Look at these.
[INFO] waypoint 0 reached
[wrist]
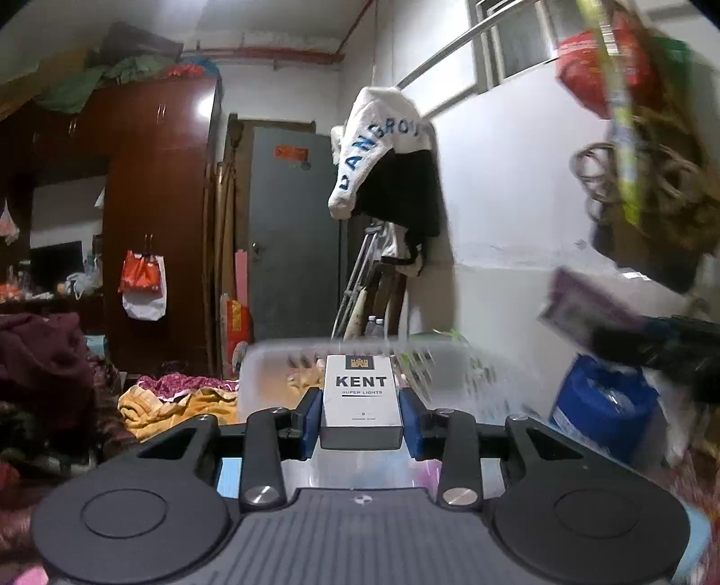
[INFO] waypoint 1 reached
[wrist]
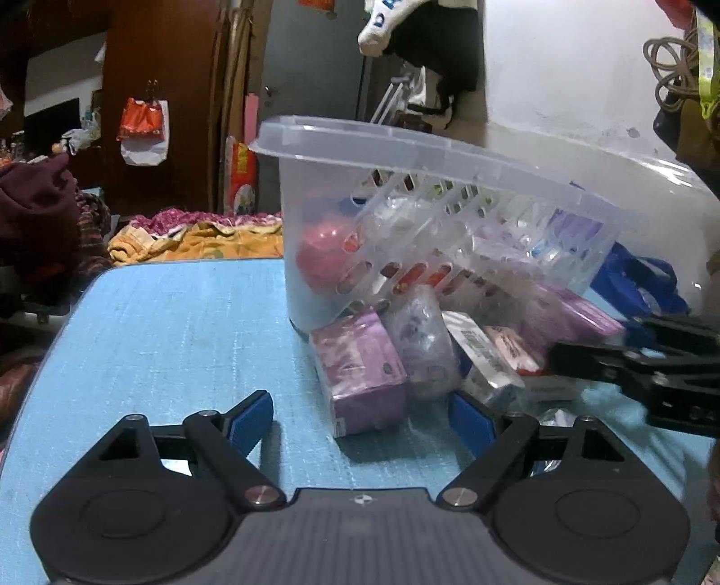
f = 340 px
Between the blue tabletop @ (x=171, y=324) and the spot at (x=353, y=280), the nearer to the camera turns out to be the spot at (x=353, y=280).
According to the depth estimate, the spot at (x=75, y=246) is fifty-six centimetres from the camera.
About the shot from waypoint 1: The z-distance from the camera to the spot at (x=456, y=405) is thirteen centimetres.
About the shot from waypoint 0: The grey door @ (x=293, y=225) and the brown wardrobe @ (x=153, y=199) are one hundred thirteen centimetres apart.
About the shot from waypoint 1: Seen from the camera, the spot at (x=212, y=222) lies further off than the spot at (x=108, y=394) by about eighty-four centimetres.
